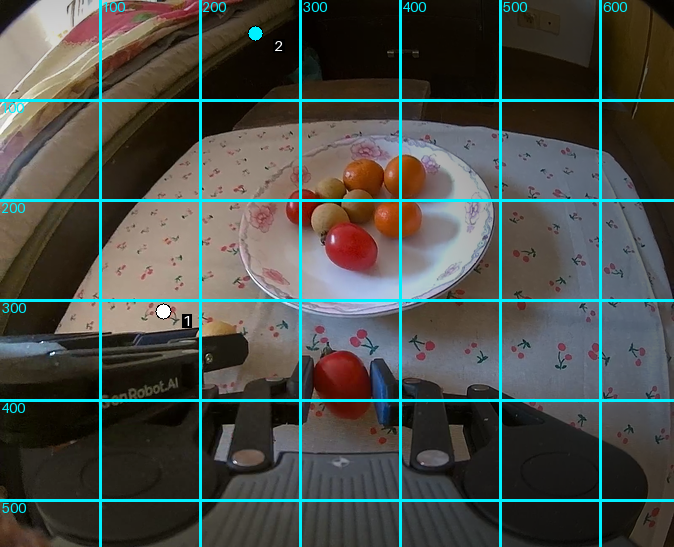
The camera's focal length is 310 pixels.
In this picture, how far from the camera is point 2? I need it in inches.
20.3 in

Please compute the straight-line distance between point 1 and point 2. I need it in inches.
26.3 in

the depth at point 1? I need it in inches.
9.3 in

